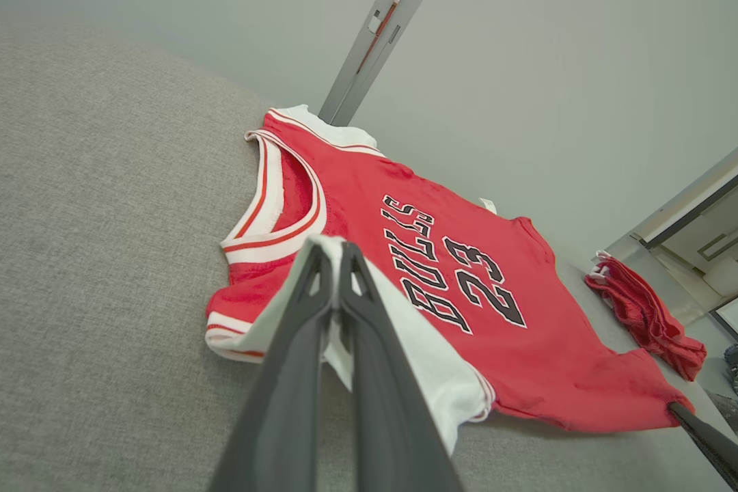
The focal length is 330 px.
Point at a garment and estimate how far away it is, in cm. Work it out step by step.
Location: (642, 313)
Endpoints: (629, 330), (661, 301)
Apparent size = √((661 - 629)² + (330 - 301)²) = 43 px
True size ≈ 5.5 cm
Depth = focal length · true size / apparent size = 330 · 5.5 / 43 = 42.2 cm
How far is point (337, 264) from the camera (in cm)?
9.0
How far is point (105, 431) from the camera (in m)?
0.132
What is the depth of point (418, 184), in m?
0.432
